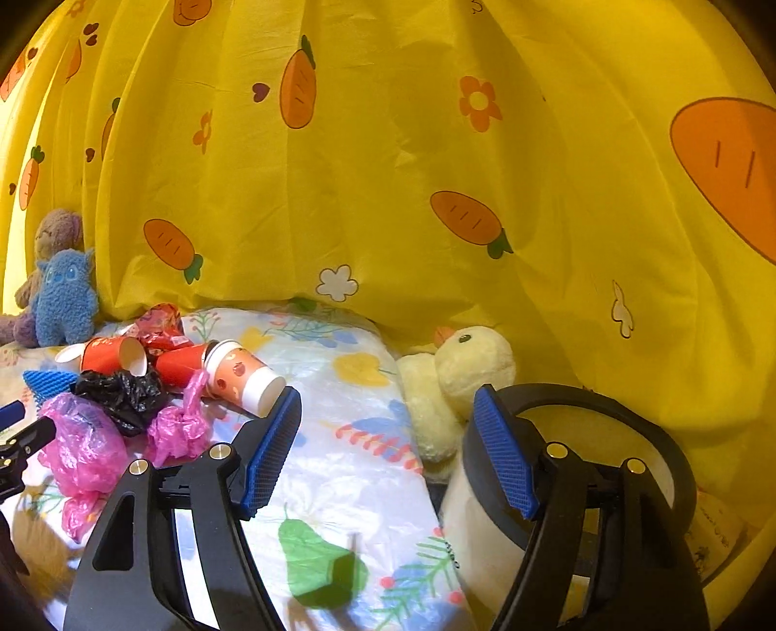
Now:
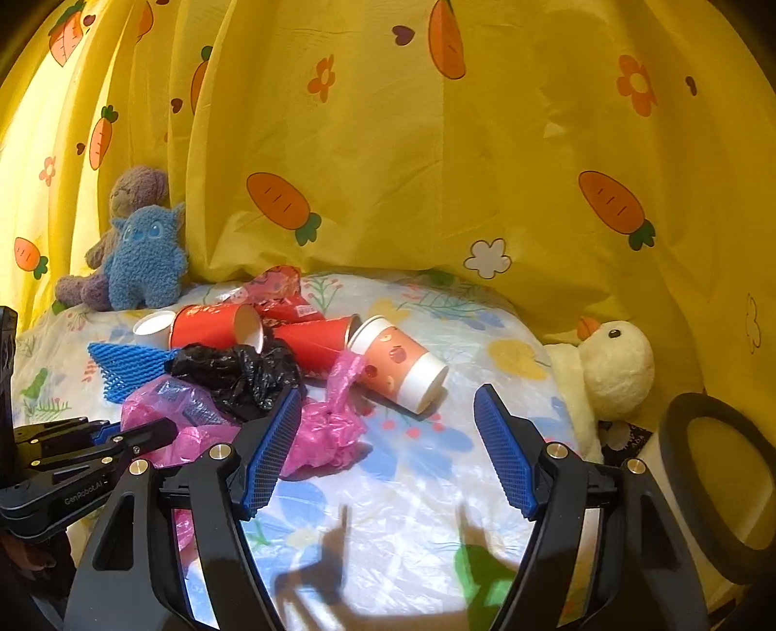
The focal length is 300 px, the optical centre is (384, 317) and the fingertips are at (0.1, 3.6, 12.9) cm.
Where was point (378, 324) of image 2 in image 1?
[227, 346]
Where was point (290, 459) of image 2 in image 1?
[158, 450]
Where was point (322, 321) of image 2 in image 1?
[189, 347]
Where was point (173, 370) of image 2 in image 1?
[76, 389]
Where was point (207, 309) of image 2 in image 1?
[105, 341]
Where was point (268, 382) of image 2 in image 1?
[140, 393]
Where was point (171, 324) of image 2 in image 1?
[81, 354]
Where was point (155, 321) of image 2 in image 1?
[70, 352]
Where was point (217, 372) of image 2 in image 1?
[105, 389]
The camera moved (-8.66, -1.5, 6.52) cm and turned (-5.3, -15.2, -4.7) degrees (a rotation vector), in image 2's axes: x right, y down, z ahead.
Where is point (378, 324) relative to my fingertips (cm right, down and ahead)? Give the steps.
Match in image 1: (227, 346)
Lens distortion: too large to triangulate
Depth by eye ≈ 27.4 cm
Right of the camera = (x − centre x) × depth / focal length = (378 − 384) × 27.4 / 300 = -0.5 cm
Down from the camera = (y − centre y) × depth / focal length = (324 − 317) × 27.4 / 300 = 0.6 cm
Offset = (right, down, depth) − fingertips = (-0.5, 0.6, 27.4) − (0.1, 3.6, 12.9) = (-0.6, -3.0, 14.5) cm
If I closed now, would that point be between the fingertips? no
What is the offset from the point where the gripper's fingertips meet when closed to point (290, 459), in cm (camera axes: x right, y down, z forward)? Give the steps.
Match in image 1: (158, 450)
Lens distortion: too large to triangulate
Depth by eye ≈ 18.4 cm
Right of the camera ≈ -6.5 cm
Down from the camera ≈ 9.8 cm
Offset = (right, down, depth) − fingertips = (-6.5, 9.8, 18.4) − (0.1, 3.6, 12.9) = (-6.6, 6.2, 5.5) cm
If I closed now, would that point be between the fingertips? no
